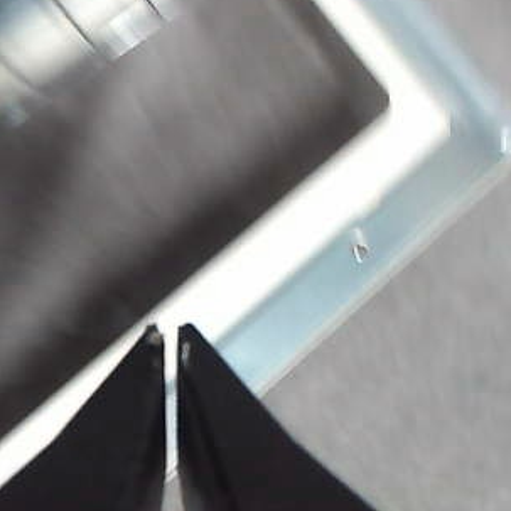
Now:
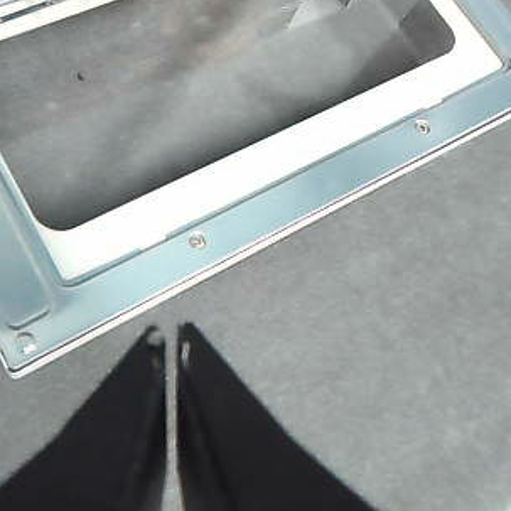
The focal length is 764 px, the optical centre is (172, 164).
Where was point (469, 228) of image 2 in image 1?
[422, 320]
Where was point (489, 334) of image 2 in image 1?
[451, 454]
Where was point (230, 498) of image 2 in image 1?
on the gripper
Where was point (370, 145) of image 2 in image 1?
[295, 292]
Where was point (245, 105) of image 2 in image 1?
[136, 214]
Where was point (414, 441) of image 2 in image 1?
out of view
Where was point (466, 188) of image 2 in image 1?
[415, 266]
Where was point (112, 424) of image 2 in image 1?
on the gripper
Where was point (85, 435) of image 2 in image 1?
on the gripper
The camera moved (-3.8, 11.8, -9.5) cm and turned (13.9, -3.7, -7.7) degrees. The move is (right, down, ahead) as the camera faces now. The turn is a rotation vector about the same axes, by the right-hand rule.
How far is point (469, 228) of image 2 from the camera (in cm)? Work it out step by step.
Same point in image 1: (422, 320)
Lens distortion: small
Corrected for the turn = (422, 320) rotated by (-13.9, 3.7, 7.7) degrees = (464, 575)
Shift in y = 575 − 228 = 347 px
Pixels from centre = 575 − 164 = 411 px
Depth = (focal length × move down − pixels from centre × move ahead) / shift = (764 × 11.8 − 411 × (-9.5)) / 347 = (9015.2 − (-3904.5)) / 347 = 12919.7 / 347 = 37.2 cm
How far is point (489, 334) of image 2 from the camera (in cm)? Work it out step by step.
Same point in image 1: (451, 454)
Lens distortion: small
Corrected for the turn = (451, 454) rotated by (-13.9, 3.7, 7.7) degrees = (491, 752)
Shift in y = 752 − 334 = 418 px
Pixels from centre = 752 − 164 = 588 px
Depth = (focal length × move down − pixels from centre × move ahead) / shift = (764 × 11.8 − 588 × (-9.5)) / 418 = (9015.2 − (-5586)) / 418 = 14601.2 / 418 = 34.9 cm
